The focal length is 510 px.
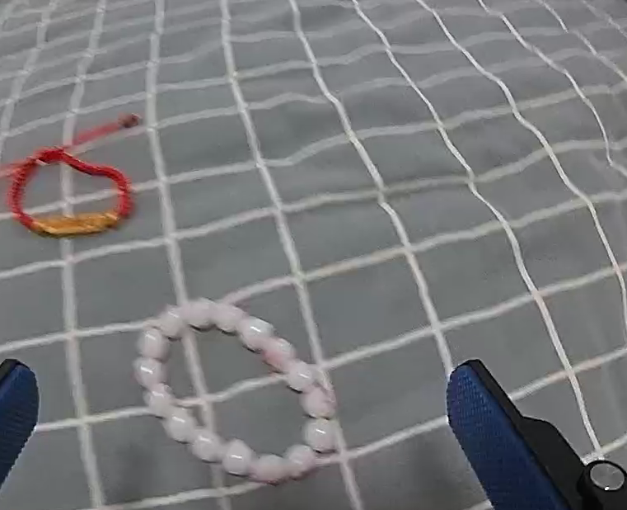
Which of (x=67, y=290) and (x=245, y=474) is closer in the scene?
(x=245, y=474)

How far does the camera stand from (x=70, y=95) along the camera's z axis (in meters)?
0.28

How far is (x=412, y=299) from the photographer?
204mm

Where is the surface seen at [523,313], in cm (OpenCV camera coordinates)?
(8.9, 2.5, 20.0)

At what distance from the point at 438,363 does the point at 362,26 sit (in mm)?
227

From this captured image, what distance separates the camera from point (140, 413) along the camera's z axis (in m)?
0.18

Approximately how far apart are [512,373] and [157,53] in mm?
275

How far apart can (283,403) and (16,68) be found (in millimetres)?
302

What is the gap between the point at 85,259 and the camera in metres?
0.21

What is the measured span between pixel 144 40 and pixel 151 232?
171mm

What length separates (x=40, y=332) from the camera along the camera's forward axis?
189 millimetres

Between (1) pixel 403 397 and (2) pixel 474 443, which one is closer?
(2) pixel 474 443

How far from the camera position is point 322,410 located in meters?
0.18

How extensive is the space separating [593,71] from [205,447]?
1.002ft

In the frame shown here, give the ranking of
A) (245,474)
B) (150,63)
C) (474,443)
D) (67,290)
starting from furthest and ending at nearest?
(150,63), (67,290), (245,474), (474,443)

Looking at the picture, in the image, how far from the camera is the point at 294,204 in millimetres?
227

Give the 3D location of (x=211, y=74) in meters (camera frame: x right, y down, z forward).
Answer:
(-0.059, -0.106, 0.281)

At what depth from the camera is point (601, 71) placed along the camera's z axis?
27.6 cm

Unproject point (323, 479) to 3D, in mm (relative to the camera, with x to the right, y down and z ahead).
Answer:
(5, 80, 168)

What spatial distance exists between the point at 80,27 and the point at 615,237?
382mm

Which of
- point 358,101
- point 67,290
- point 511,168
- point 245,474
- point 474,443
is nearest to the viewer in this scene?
point 474,443

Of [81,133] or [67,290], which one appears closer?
[67,290]

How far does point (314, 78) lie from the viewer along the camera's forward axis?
0.28 m
